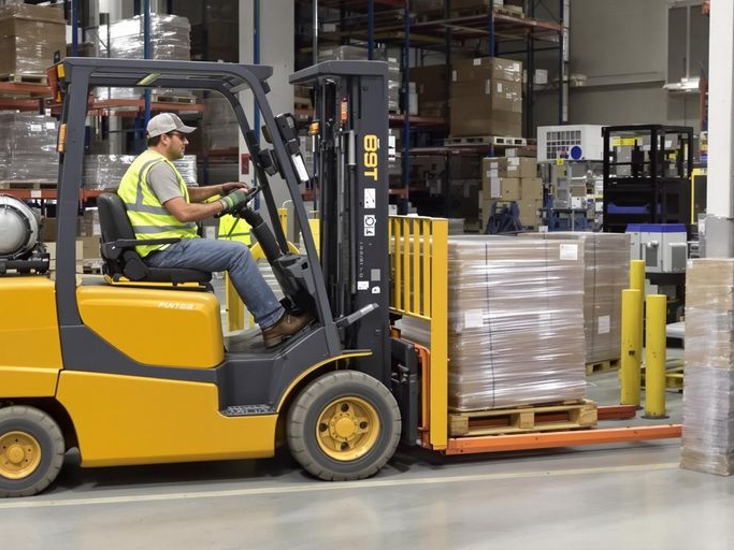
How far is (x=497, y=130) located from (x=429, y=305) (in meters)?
15.6

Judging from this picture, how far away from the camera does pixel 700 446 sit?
5.59 m

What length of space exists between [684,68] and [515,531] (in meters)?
20.4

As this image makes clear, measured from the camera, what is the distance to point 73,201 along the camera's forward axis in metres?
5.02

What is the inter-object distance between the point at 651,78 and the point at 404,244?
19706 mm

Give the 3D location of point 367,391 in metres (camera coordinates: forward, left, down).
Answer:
(5.29, 0.00, 0.53)

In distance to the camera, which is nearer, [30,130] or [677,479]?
[677,479]

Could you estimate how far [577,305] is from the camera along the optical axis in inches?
229

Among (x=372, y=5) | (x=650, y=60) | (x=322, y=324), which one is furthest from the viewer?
(x=650, y=60)

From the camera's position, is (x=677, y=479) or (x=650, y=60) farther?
(x=650, y=60)

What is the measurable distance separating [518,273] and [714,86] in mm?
1631

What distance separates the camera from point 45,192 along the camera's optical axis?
46.4ft

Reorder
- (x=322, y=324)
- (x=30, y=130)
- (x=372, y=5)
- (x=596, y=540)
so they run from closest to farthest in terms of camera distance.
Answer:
(x=596, y=540), (x=322, y=324), (x=30, y=130), (x=372, y=5)

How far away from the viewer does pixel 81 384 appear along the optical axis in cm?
500

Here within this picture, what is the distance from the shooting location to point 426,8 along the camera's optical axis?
22013 mm

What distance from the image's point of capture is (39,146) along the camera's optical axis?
14.2 meters

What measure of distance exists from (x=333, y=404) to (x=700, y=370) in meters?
1.76

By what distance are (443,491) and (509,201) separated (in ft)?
52.1

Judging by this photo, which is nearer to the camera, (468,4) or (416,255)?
(416,255)

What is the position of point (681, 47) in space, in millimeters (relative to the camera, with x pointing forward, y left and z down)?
(23452, -6248, -4512)

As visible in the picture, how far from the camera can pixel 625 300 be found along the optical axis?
6.82 metres

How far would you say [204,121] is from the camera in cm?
1794

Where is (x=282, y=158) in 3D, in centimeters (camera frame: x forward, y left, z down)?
(515, 37, -51)
